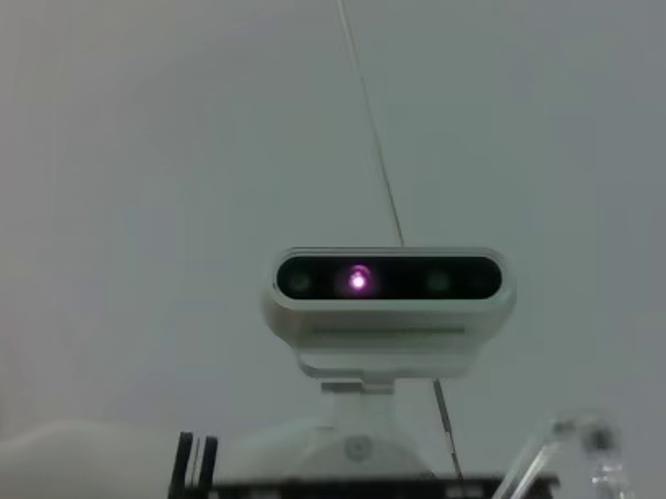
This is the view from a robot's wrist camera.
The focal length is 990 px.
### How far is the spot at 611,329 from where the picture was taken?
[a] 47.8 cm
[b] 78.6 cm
[b] 78.6 cm

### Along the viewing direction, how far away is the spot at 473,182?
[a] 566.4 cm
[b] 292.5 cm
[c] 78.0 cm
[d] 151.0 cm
[c] 78.0 cm

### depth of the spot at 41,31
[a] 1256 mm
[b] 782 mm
[b] 782 mm

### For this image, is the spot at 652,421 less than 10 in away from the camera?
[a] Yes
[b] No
[b] No

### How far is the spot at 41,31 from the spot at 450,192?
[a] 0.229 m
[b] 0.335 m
[b] 0.335 m

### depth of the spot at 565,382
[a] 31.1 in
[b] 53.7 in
[a] 31.1 in

